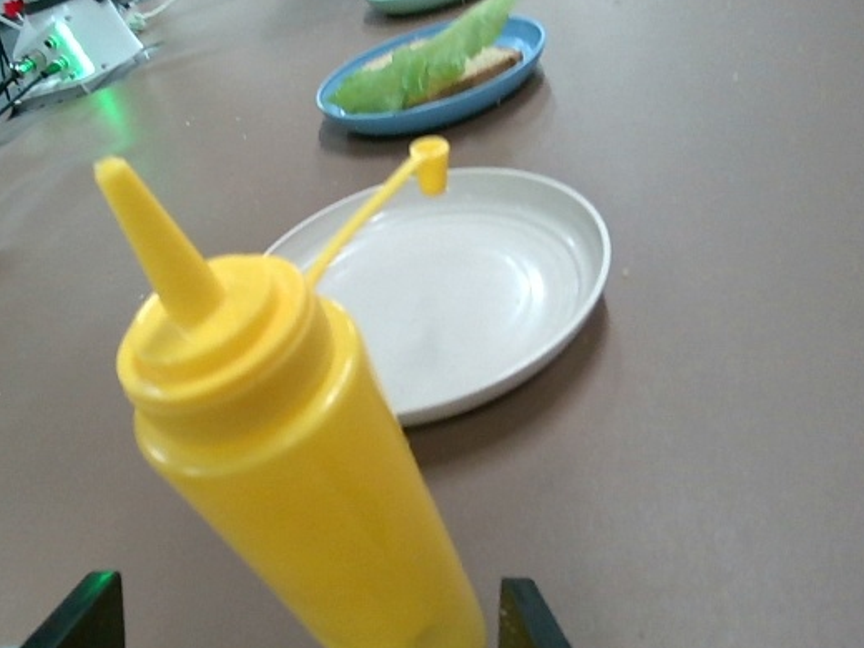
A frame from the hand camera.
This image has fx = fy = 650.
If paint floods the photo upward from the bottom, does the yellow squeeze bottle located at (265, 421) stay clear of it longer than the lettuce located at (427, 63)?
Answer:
no
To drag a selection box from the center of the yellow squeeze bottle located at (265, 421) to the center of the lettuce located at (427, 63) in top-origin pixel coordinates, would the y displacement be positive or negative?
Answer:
negative
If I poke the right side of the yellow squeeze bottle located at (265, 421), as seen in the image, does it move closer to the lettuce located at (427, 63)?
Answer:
no
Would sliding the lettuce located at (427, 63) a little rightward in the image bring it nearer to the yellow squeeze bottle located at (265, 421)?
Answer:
no
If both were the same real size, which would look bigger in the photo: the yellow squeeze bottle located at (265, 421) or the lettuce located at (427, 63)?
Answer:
the yellow squeeze bottle
